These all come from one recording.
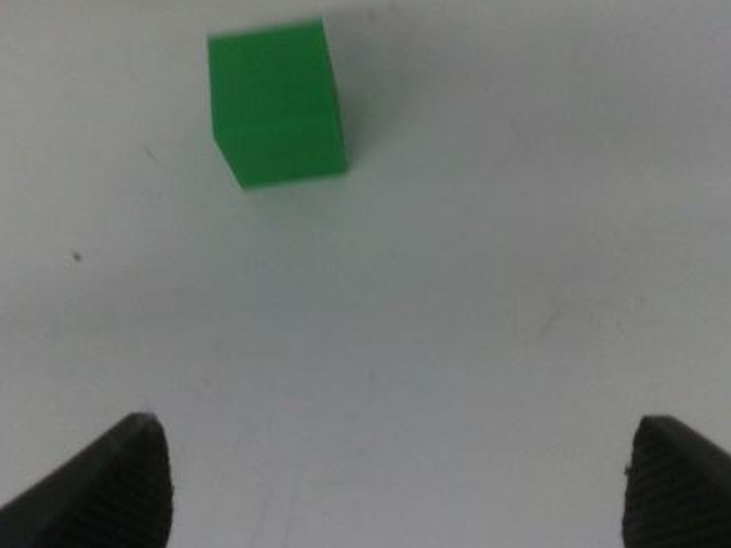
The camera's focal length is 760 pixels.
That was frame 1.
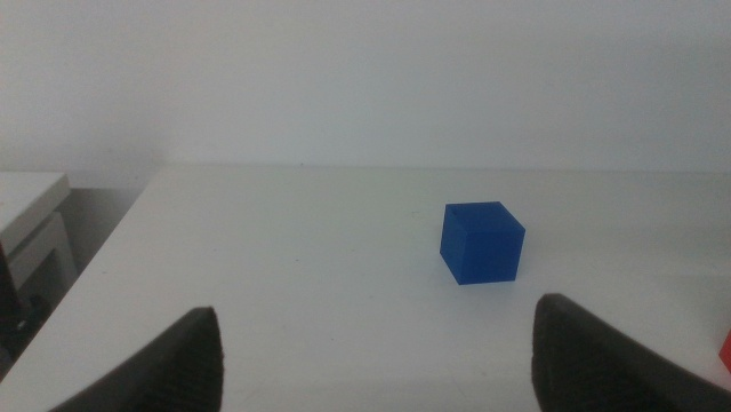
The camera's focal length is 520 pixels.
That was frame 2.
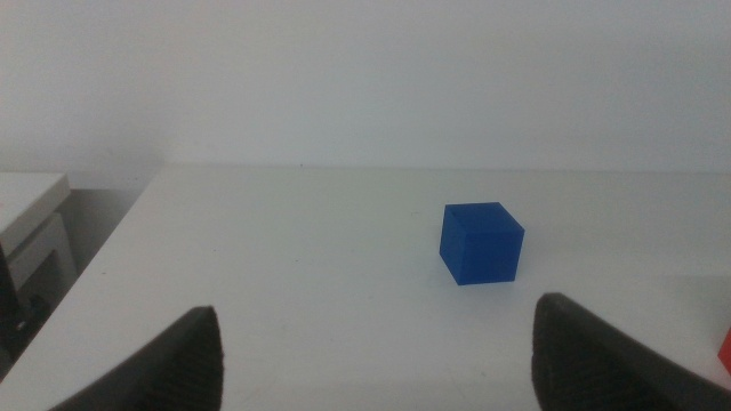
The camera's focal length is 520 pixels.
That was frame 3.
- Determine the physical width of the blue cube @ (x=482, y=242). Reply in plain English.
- In reality, the blue cube @ (x=482, y=242) is 7.4 centimetres wide.
